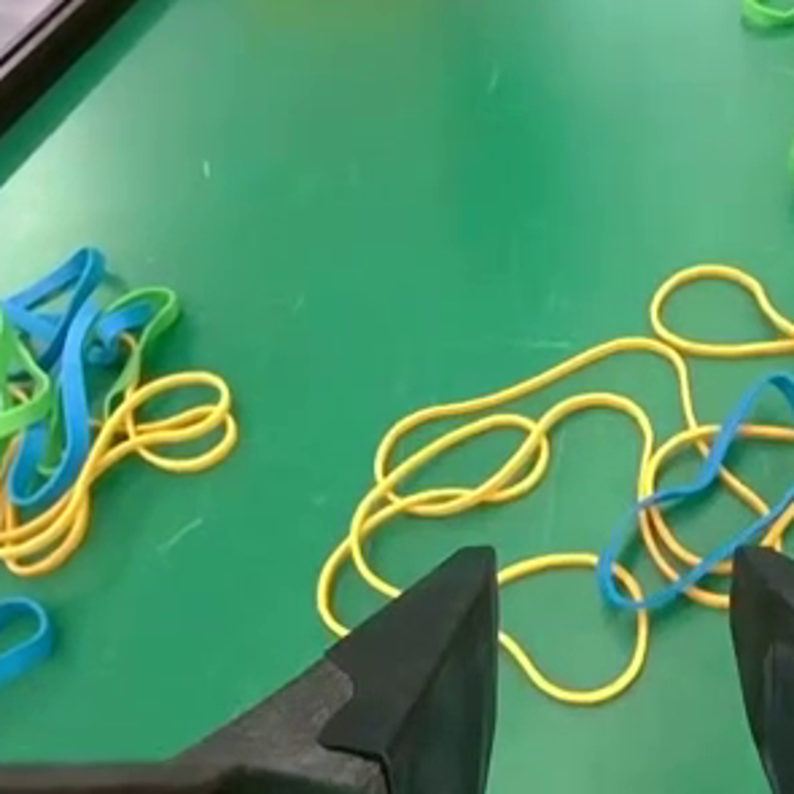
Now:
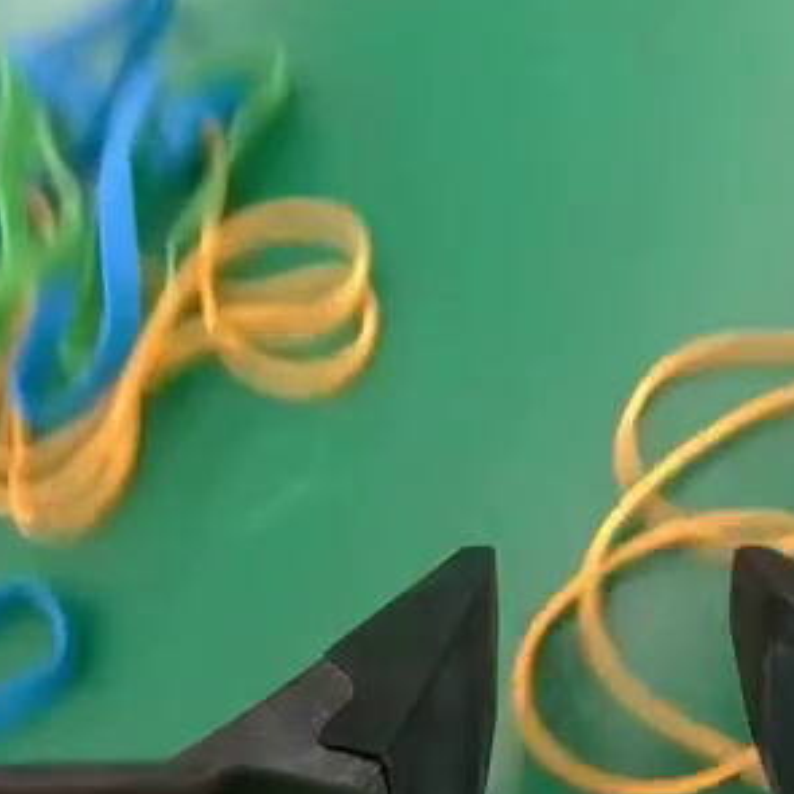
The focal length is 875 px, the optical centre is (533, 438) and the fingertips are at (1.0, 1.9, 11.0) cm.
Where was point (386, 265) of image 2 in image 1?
[239, 401]
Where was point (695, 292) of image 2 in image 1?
[416, 387]
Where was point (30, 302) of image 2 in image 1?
[18, 442]
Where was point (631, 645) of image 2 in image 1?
[386, 574]
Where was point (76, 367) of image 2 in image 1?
[48, 475]
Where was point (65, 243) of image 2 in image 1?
[40, 404]
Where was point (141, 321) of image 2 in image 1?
[89, 444]
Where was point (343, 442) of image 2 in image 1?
[215, 497]
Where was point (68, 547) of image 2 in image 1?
[44, 579]
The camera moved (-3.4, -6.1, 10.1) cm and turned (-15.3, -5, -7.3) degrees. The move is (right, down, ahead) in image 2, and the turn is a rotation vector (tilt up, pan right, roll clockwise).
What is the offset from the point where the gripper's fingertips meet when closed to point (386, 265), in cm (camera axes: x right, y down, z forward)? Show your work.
Same point in image 1: (239, 401)
Lens distortion: small
With the camera's turn undone = (239, 401) rotated by (15.3, 5, 7.3) degrees = (331, 129)
Shift in y = 129 - 265 = -136 px
Pixels from centre = 129 - 438 = -309 px
Depth = (focal length * move down - pixels from centre * move ahead) / shift = (875 * (-6.1) - (-309) * 10.1) / (-136) = (-5337.5 - (-3120.9)) / (-136) = -2216.6 / (-136) = 16.3 cm
Right of the camera = (x - centre x) * depth / focal length = (386 - 533) * 16.3 / 875 = -2.7 cm
Down from the camera = (y - centre y) * depth / focal length = (265 - 438) * 16.3 / 875 = -3.2 cm
From the fingertips = (right, down, depth) - fingertips = (-2.7, -3.2, 16.3) - (1.0, 1.9, 11.0) = (-3.7, -5.1, 5.3) cm
Would closing now pinch that exact spot? no
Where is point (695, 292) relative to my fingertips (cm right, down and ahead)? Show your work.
Same point in image 1: (416, 387)
Lens distortion: small
With the camera's turn undone = (416, 387) rotated by (15.3, 5, 7.3) degrees = (512, 134)
Shift in x = 512 - 695 = -183 px
Pixels from centre = 512 - 533 = -21 px
Depth = (focal length * move right - pixels from centre * move ahead) / shift = (875 * (-3.4) - (-21) * 10.1) / (-183) = (-2975 - (-212.1)) / (-183) = -2762.9 / (-183) = 15.1 cm
Right of the camera = (x - centre x) * depth / focal length = (695 - 533) * 15.1 / 875 = 2.8 cm
Down from the camera = (y - centre y) * depth / focal length = (292 - 438) * 15.1 / 875 = -2.5 cm
From the fingertips = (right, down, depth) - fingertips = (2.8, -2.5, 15.1) - (1.0, 1.9, 11.0) = (1.8, -4.4, 4.1) cm
Would closing now pinch that exact spot? no
